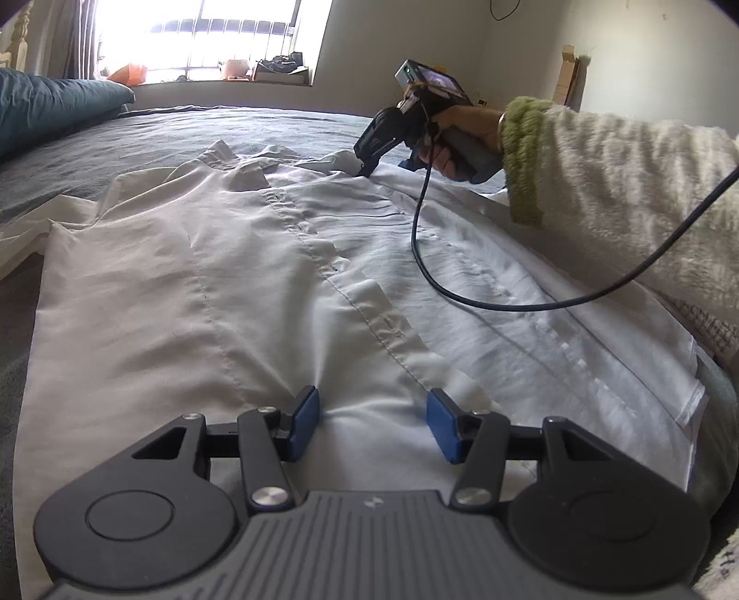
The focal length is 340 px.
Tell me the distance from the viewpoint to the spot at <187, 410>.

The z-distance from the camera to the spot at <187, 410> is 12.5 centimetres.

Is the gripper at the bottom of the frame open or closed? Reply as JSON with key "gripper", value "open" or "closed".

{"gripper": "open"}

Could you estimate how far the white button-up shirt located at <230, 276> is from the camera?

The white button-up shirt located at <230, 276> is at a depth of 20.7 centimetres.

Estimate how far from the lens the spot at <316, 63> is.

From where the picture was taken, the spot at <316, 63> is about 174.1 centimetres away.

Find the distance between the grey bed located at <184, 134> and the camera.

From the lens, the grey bed located at <184, 134> is about 60.1 centimetres away.

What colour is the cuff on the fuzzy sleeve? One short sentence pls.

The cuff is green.

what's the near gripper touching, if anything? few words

White fabric

